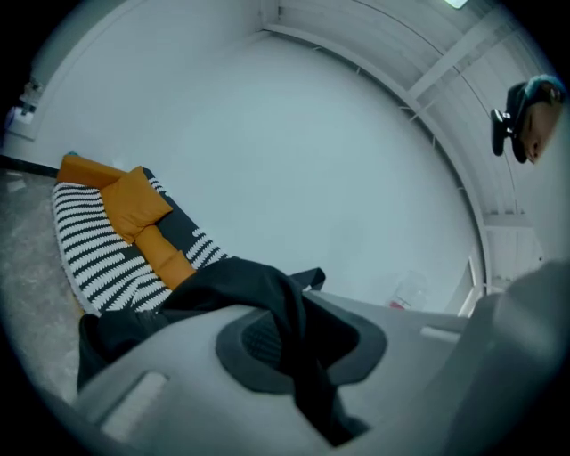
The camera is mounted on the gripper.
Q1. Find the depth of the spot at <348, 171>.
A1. 891 mm.

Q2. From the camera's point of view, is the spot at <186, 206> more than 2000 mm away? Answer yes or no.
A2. No.

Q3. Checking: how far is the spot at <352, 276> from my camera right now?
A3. 901 mm.

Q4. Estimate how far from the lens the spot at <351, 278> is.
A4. 900 mm.

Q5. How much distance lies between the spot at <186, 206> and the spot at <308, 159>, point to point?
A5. 909 mm.

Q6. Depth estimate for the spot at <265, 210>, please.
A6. 849 mm.

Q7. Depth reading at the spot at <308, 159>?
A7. 867 mm.

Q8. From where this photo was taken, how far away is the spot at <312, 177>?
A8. 871 mm.

